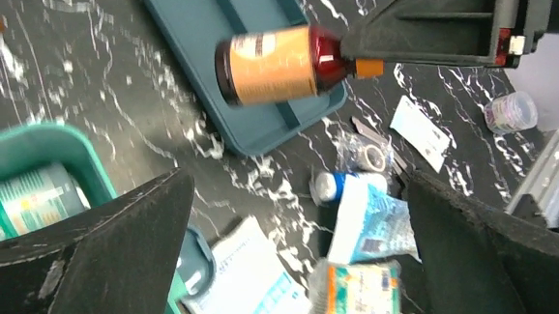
<question>Along the line the hand is pointing, how far ahead of the fingertips does the orange cap near (x=368, y=68) lie in millimeters?</question>
<answer>89</answer>
<question>Compared with the jaws, is the orange cap near (x=368, y=68) on the left or the right?</question>
<answer>right</answer>
